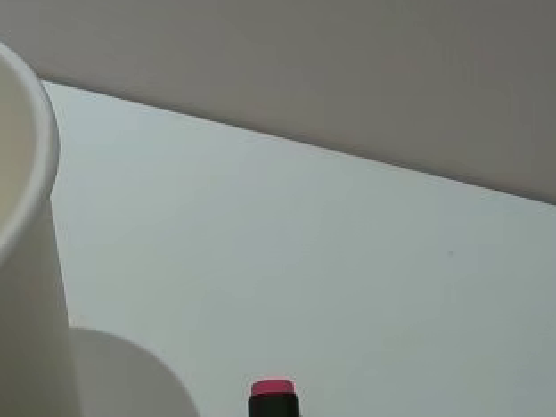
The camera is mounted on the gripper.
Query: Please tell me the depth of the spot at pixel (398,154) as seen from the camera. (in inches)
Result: 11.2
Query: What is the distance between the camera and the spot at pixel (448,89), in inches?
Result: 10.2
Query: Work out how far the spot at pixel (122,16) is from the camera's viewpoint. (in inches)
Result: 11.4
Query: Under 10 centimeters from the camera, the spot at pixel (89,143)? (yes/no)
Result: no
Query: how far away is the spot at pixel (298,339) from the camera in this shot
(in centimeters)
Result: 22.4
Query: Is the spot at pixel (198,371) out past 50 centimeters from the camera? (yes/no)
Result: no
